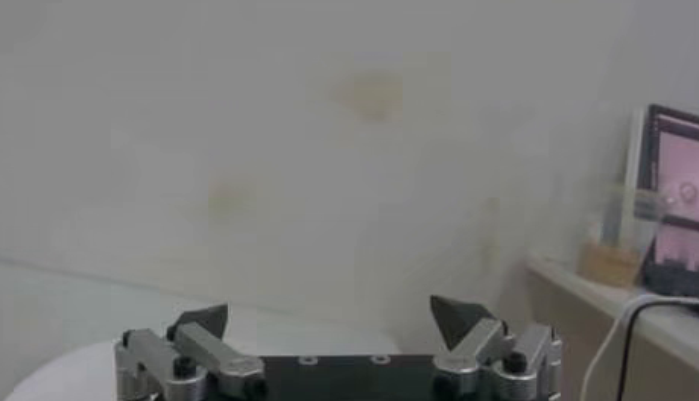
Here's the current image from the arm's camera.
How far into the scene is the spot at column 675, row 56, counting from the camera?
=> 73.1 centimetres.
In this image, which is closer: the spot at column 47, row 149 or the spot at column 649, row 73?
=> The spot at column 47, row 149.
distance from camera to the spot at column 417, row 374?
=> 16.2 centimetres.
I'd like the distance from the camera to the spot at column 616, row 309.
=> 53.4 centimetres.
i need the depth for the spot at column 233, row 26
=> 61.0 centimetres.
